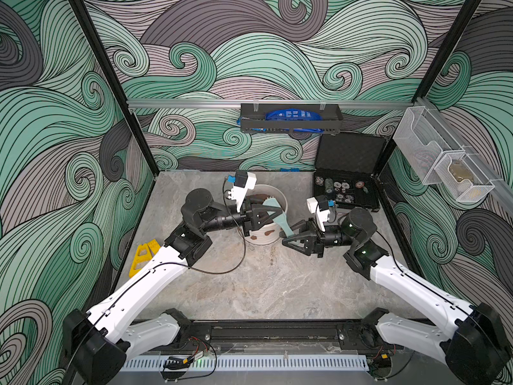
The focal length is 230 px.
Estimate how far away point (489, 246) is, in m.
0.680
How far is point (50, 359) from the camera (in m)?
0.634
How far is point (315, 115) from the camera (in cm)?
95.9
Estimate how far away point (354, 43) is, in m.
0.824
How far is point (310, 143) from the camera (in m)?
1.159
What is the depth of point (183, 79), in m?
0.920
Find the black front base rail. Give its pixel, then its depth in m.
(202, 331), 0.760 m
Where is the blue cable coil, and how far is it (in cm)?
(285, 114), 94.3 cm
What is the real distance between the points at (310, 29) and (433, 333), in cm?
92.4
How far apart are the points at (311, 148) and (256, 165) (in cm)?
30.1
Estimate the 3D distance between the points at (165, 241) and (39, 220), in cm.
37.7
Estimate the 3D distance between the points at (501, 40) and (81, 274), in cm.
144.9
